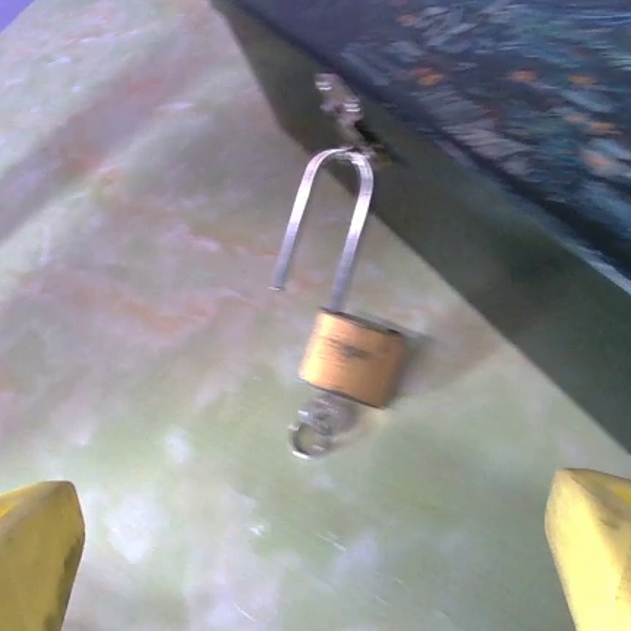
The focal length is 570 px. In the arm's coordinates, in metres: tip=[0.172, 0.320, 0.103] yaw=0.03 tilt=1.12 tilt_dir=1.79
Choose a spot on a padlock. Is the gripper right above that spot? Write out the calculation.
Padlock: pixel (352, 356)
Where the gripper would land: (429, 590)
Gap right in the picture ~ -0.011 m
Gap up in the picture ~ 0.066 m
Picture right, in the arm's axes = (cos(yaw), sin(yaw)) = (cos(0.03), sin(0.03)) = (1.000, 0.030)
Picture up, in the arm's axes = (-sin(yaw), cos(yaw)) = (-0.030, 1.000)
Move = gap right * picture right + gap up * picture up = -0.011 * (1.000, 0.030) + 0.066 * (-0.030, 1.000) = (-0.013, 0.066) m
New position = tip + move = (0.172, 0.320) + (-0.013, 0.066) = (0.159, 0.386) m
Distance to move = sqrt((-0.013)**2 + 0.066**2) = 0.067 m
Lined up (within 0.02 m)? 0.067 >= 0.02, so no
